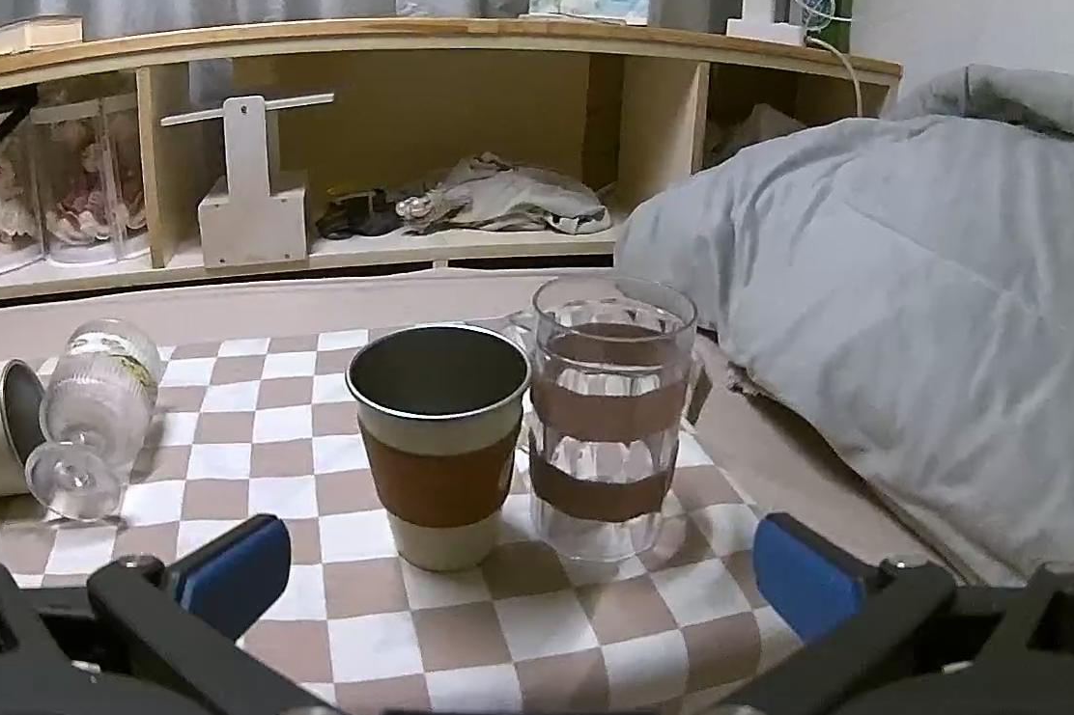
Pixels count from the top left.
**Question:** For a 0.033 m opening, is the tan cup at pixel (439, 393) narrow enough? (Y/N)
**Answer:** N.

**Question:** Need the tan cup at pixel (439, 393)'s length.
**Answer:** 0.118 m.

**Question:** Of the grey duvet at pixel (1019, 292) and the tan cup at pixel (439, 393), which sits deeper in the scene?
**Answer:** The grey duvet.

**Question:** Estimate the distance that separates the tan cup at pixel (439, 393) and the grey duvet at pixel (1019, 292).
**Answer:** 0.416 m.

